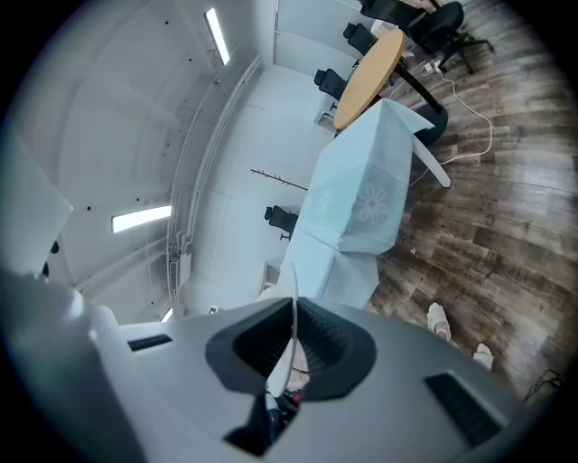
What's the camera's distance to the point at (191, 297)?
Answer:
approximately 3.83 m
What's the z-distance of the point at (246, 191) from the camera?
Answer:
approximately 3.30 m
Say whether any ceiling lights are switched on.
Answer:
Yes, there are glowing lights on the ceiling.
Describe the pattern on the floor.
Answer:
Brown wood-grain planks
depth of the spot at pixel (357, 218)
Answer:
approximately 0.48 m
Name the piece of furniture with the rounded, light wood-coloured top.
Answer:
It is a table.
